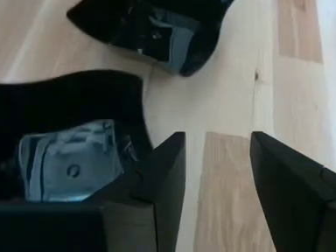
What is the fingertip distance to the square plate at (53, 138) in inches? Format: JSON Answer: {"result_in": 4.1}
